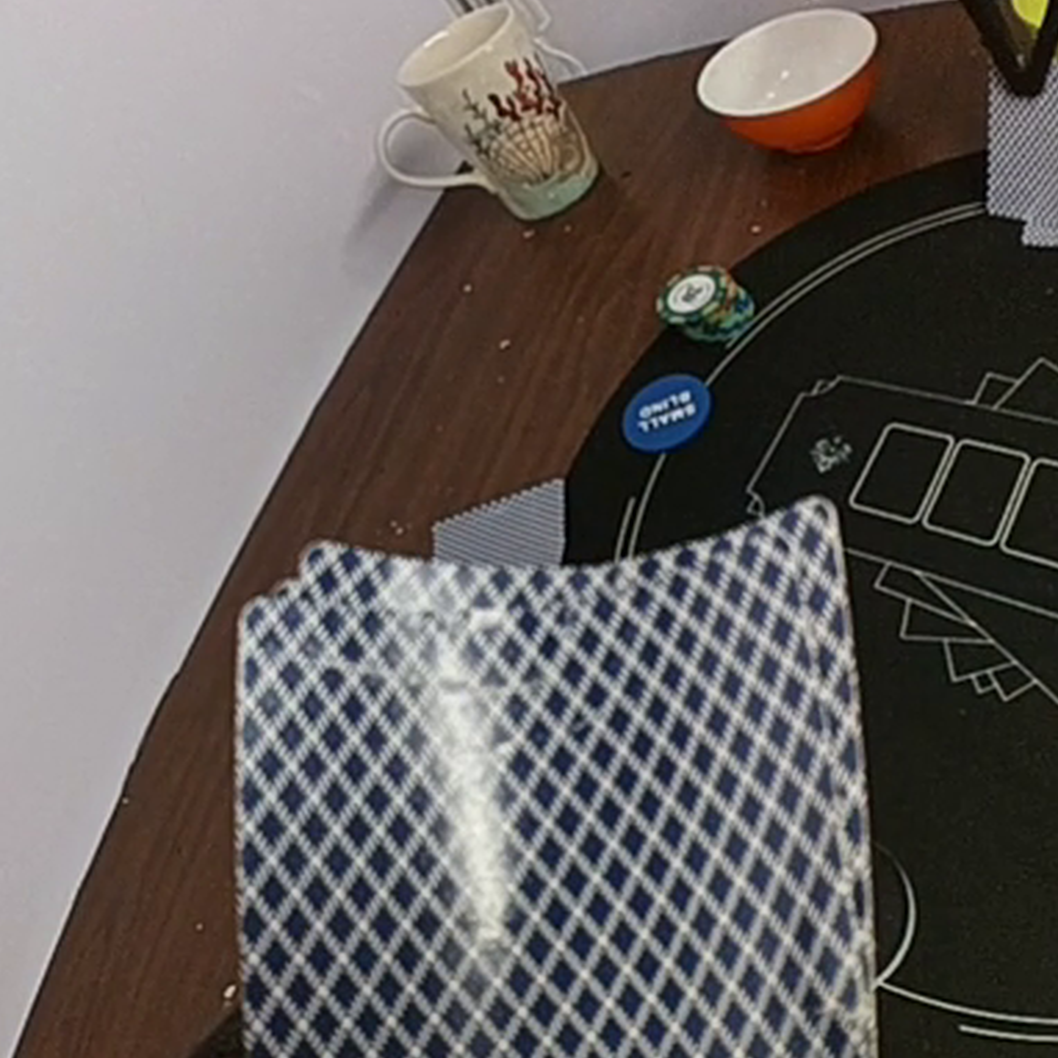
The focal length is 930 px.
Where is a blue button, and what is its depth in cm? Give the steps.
Location: (666, 416)
Endpoints: (630, 439), (706, 388)
Size in pixels = √((706 − 630)² + (439 − 388)²) = 92 px
True size ≈ 4.6 cm
Distance from the camera = focal length × true size ÷ size in pixels = 930 × 4.6 ÷ 92 = 46.5 cm
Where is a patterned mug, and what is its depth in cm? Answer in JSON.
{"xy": [474, 81], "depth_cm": 54.5}
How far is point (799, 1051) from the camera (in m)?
0.066
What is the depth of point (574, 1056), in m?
0.071
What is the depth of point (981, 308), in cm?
39.6
